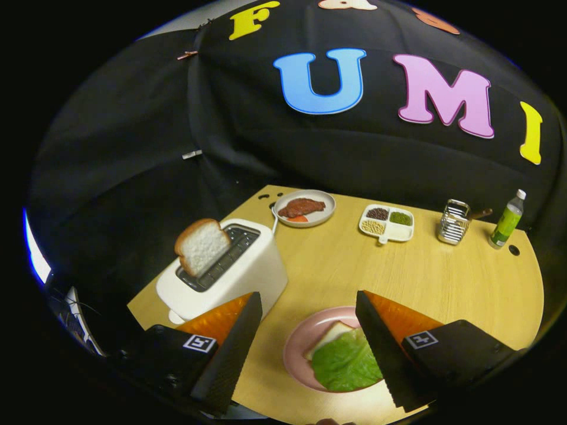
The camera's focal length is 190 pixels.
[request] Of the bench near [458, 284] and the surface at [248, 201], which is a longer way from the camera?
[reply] the surface at [248, 201]
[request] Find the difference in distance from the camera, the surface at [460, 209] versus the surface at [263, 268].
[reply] ~9.2 cm
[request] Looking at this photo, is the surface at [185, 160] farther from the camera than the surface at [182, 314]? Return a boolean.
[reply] true
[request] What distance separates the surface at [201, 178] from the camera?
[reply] ~88.7 cm
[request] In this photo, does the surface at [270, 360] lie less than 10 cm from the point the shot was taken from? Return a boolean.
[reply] false
